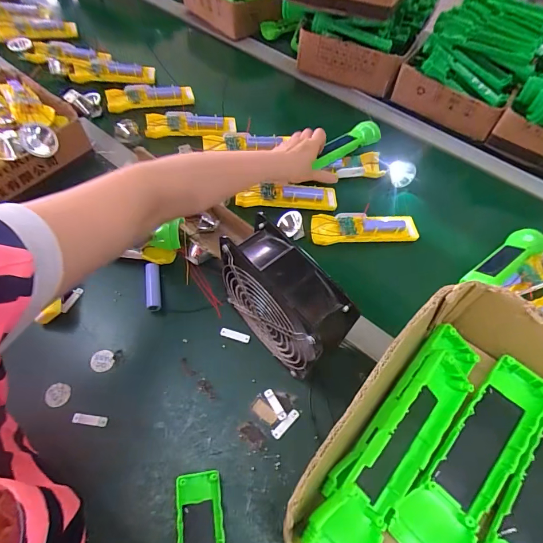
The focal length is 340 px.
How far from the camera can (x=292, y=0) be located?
26.65 inches

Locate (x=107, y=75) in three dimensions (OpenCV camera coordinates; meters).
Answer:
(-0.332, -0.397, 0.698)

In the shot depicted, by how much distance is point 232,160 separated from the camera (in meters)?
0.435

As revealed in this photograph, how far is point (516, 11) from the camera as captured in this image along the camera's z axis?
0.712m

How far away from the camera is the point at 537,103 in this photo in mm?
587

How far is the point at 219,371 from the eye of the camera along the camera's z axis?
420 millimetres

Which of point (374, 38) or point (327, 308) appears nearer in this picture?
point (327, 308)

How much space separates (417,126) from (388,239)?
30.8cm

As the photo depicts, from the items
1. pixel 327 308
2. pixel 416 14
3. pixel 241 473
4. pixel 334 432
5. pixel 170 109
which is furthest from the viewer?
pixel 416 14

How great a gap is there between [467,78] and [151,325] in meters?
0.695

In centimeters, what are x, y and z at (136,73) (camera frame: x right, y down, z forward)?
(-27.5, -40.2, 69.9)

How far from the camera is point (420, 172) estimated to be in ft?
2.153

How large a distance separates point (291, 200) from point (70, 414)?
410 mm

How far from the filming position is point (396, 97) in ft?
2.352

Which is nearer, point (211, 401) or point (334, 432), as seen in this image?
point (334, 432)

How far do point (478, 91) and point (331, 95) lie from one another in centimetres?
28.6

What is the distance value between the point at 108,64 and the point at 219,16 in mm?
303

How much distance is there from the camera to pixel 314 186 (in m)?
0.567

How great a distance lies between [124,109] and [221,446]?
619 millimetres

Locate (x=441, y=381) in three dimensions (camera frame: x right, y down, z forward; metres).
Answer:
(0.137, 0.088, 0.277)

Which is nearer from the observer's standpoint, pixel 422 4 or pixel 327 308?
pixel 327 308

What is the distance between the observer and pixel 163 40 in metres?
1.033

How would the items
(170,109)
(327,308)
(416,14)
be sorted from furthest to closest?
(416,14) > (170,109) > (327,308)
